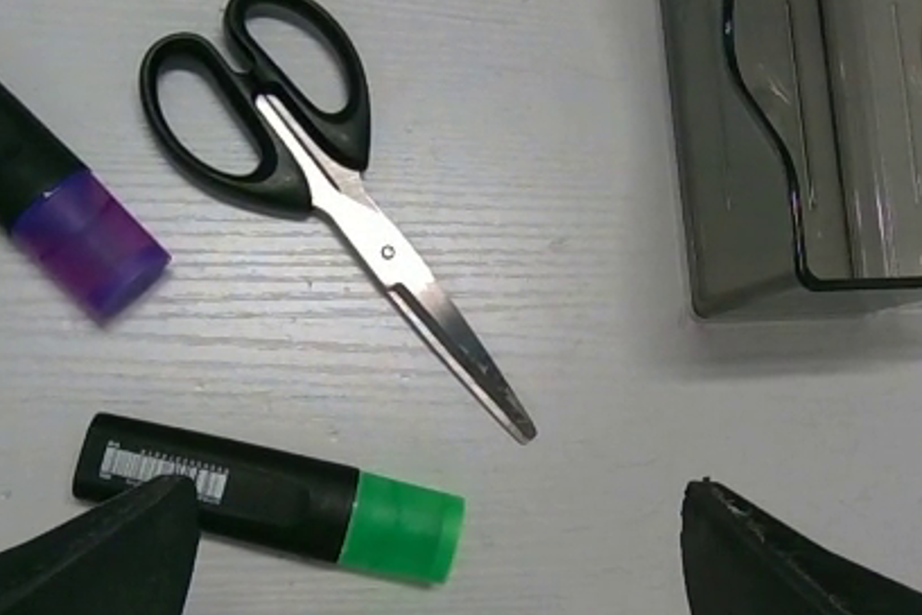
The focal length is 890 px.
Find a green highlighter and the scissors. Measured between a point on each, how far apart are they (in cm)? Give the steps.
Green highlighter: pixel (299, 505), depth ≈ 24.0 cm
Scissors: pixel (310, 166), depth ≈ 26.0 cm
Offset in the image plane ≈ 9.7 cm
Depth offset = 26.0 − 24.0 = 2.0 cm
Distance = √(offset in the image plane² + depth offset²) = √(9.7² + 2.0²) = 9.9 cm
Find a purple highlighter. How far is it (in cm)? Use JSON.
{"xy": [28, 182], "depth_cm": 22.9}
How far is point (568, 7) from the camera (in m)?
0.293
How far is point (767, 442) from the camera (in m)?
0.298
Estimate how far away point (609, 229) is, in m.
0.290
